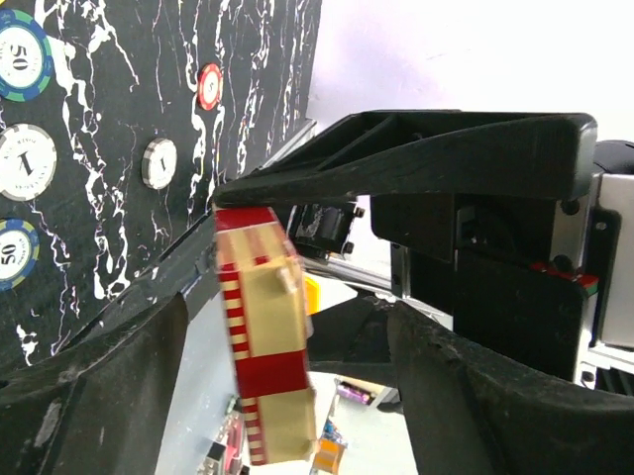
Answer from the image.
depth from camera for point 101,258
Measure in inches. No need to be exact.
about 12 in
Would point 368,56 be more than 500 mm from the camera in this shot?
yes
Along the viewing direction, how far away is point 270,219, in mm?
about 137 mm
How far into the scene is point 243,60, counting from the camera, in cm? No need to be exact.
about 44 cm
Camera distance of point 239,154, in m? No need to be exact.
about 0.50 m
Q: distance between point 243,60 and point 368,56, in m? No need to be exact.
about 0.35 m
